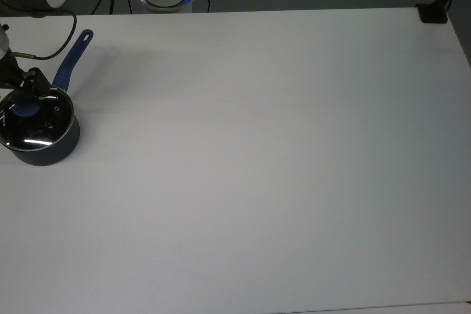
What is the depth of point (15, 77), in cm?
71.2
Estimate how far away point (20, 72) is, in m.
0.717
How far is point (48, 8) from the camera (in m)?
0.582
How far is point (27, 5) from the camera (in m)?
0.563
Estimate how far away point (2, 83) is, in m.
0.729
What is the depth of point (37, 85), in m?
0.729
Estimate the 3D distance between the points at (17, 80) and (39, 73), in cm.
4.1
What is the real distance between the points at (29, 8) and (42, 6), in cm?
1.9
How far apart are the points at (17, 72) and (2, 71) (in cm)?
3.5
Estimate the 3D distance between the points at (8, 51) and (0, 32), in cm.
5.3
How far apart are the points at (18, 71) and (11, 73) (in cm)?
1.7
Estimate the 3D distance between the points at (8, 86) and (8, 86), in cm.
0.1
